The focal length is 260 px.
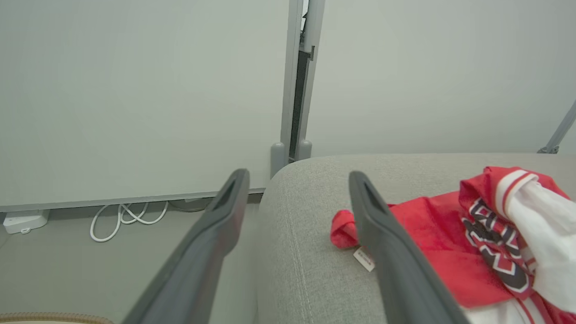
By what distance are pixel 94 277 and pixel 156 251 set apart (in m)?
0.140

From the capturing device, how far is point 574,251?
17.0 centimetres

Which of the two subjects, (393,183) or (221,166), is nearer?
(393,183)

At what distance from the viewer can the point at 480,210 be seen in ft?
0.756

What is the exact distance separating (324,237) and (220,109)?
44.9 cm

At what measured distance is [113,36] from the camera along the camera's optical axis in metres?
0.509

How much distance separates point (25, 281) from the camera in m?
0.570

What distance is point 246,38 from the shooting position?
55.6 centimetres

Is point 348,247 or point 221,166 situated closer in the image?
point 348,247

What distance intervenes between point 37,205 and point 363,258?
2.786 ft

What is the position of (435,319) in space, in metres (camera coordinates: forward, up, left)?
(0.052, -0.035, -0.032)

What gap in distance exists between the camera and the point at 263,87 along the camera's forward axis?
2.042 ft

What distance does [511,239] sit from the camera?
0.200 metres

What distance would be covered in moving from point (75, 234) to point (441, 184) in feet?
2.922

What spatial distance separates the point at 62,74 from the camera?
1.726 feet

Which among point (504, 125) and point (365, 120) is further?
point (504, 125)

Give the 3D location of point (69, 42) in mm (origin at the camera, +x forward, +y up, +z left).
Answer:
(499, 233, 427)
